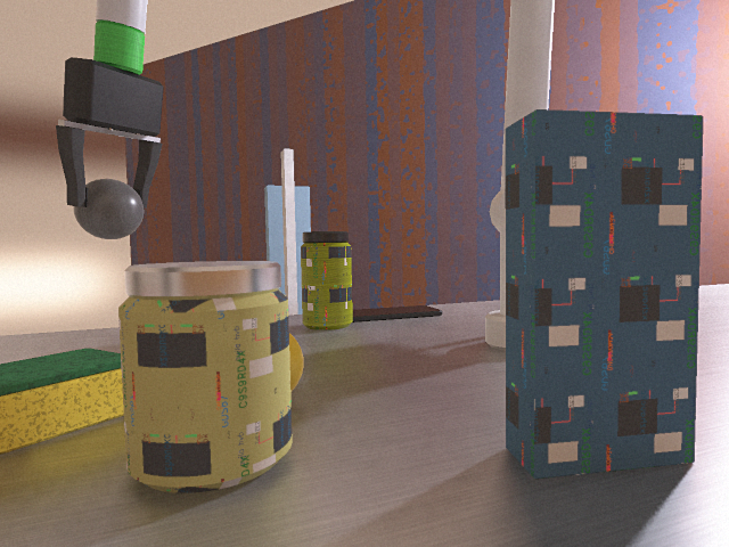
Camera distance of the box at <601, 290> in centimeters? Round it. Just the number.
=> 23
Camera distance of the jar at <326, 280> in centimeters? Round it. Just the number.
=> 65
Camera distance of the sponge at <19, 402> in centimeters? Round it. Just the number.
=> 30
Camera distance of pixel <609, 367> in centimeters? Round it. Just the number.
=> 23
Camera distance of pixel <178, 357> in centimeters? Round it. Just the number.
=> 23
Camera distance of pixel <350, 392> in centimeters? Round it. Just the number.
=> 38
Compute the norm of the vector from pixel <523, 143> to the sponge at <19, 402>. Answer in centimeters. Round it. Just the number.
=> 31
